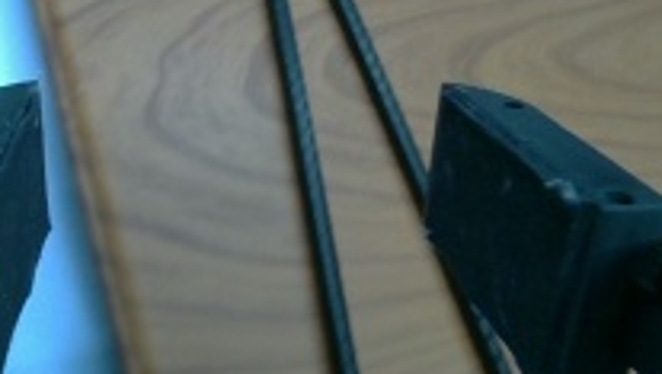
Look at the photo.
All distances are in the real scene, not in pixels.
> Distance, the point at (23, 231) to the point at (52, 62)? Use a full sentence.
Measured in 3D, the distance from the point at (23, 231) to the point at (52, 62) is 7.4 centimeters.
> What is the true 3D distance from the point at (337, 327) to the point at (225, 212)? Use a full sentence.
The distance of the point at (337, 327) from the point at (225, 212) is about 3.6 centimeters.
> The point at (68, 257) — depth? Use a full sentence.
The camera sees the point at (68, 257) at a depth of 14.1 centimeters.
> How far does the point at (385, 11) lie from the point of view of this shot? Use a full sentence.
In this image, the depth of the point at (385, 11) is roughly 22.0 centimeters.
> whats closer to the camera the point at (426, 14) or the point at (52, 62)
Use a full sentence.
Depth-wise, of the point at (426, 14) and the point at (52, 62), the nearer is the point at (52, 62).
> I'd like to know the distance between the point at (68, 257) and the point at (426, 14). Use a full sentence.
The straight-line distance between the point at (68, 257) and the point at (426, 14) is 14.1 centimeters.
